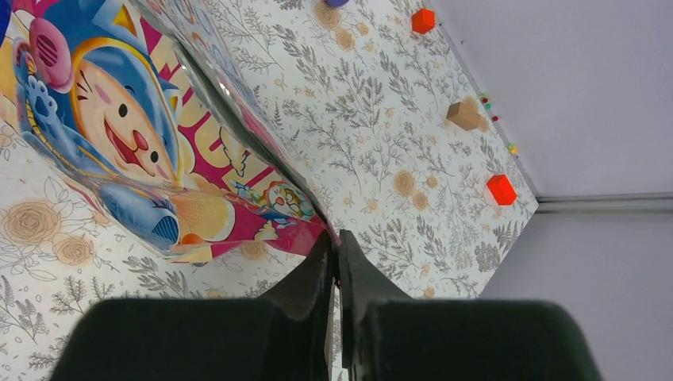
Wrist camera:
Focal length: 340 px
[request] if the hand moves 4 inches straight ahead, does it still fall short of the food bag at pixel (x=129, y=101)
Return a boolean.
[reply] false
[request] Relative to the gripper, how far over to the left or right is the food bag (inches)? A rough figure will do.
[reply] 4 inches left
